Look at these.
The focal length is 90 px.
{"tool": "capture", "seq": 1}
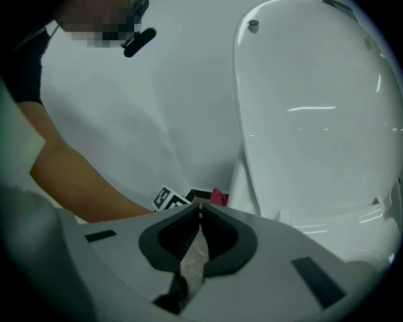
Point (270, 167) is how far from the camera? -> Relative to the camera, point (270, 167) sits at a depth of 10.9 cm.
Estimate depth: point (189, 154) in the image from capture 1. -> Point (189, 154) in the image from capture 1 appears at a camera distance of 60.6 cm.
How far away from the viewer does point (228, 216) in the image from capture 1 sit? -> The distance between the camera and point (228, 216) in the image from capture 1 comes out to 7.4 cm.
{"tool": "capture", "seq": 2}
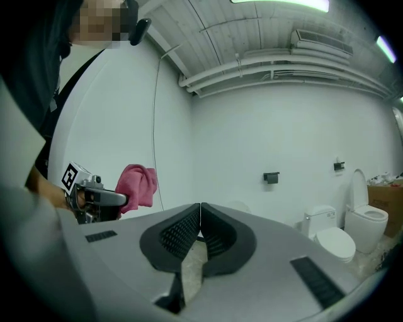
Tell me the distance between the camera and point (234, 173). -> The distance between the lens and point (234, 173) is 119.1 cm.
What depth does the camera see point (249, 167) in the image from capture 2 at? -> From where the picture was taken, point (249, 167) in the image from capture 2 is about 111.1 cm away.
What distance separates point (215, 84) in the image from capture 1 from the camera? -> The distance from the camera to point (215, 84) in the image from capture 1 is 36.1 cm.
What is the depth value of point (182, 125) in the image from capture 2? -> The distance between the camera and point (182, 125) in the image from capture 2 comes out to 131.7 cm.
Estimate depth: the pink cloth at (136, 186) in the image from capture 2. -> The distance between the lens and the pink cloth at (136, 186) in the image from capture 2 is 19.4 cm.
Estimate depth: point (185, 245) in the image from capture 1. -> The distance from the camera to point (185, 245) in the image from capture 1 is 7.8 cm.
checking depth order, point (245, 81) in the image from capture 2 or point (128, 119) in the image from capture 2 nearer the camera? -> Out of point (245, 81) in the image from capture 2 and point (128, 119) in the image from capture 2, closest to the camera is point (128, 119) in the image from capture 2.
